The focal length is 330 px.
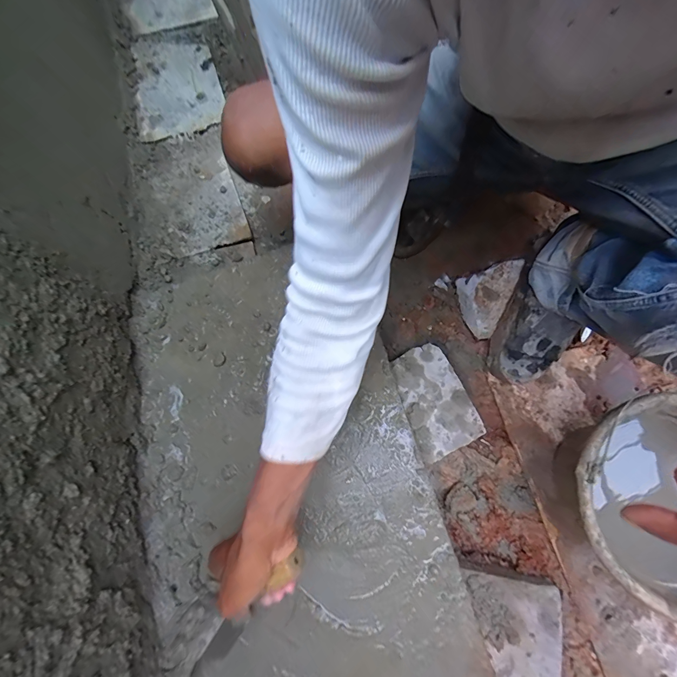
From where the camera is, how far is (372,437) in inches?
20.97

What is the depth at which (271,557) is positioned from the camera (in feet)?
1.205

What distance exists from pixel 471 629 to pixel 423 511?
163 mm

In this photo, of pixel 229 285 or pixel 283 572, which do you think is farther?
pixel 229 285

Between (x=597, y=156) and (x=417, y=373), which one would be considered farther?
(x=417, y=373)

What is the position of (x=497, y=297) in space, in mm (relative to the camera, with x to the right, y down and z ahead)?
(299, -77, 616)

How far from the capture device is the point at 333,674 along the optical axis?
0.474 metres

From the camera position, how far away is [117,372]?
0.546m

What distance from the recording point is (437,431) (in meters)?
0.546

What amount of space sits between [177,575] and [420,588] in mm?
376

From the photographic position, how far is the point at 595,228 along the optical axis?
470 millimetres

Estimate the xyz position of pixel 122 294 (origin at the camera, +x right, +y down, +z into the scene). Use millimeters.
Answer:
(-430, -88, 651)

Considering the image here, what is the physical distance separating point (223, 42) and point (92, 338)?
1011mm

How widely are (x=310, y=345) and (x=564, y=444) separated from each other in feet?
1.753

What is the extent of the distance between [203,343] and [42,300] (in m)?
0.240

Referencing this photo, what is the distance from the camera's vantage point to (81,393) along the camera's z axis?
1.522ft

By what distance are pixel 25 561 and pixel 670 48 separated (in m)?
0.687

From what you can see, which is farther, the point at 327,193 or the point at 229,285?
the point at 229,285

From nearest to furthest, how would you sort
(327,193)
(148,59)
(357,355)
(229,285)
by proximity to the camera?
(327,193)
(357,355)
(229,285)
(148,59)

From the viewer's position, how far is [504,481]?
1.914 ft

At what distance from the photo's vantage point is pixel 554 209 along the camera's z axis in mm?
716

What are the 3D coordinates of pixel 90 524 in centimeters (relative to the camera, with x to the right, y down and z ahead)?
(-31.9, 23.9, 42.1)

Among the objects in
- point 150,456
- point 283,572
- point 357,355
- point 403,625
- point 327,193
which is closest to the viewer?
point 327,193
